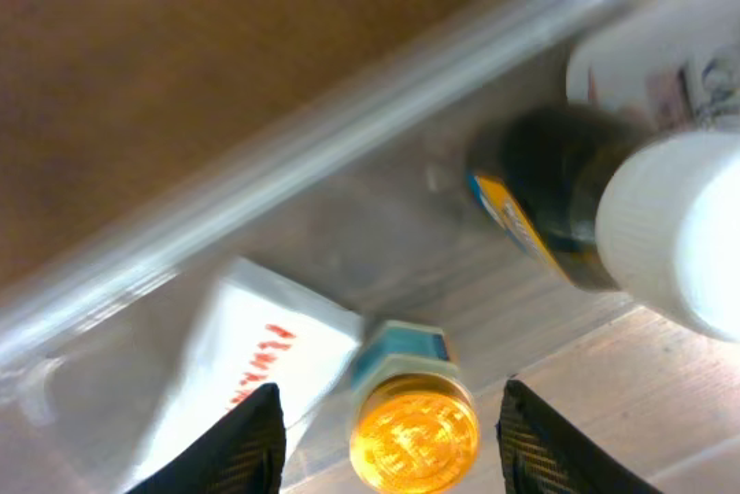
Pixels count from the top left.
Is the gold-lidded jar at pixel (x=414, y=441) less than 2 cm from where the fingers end?
no
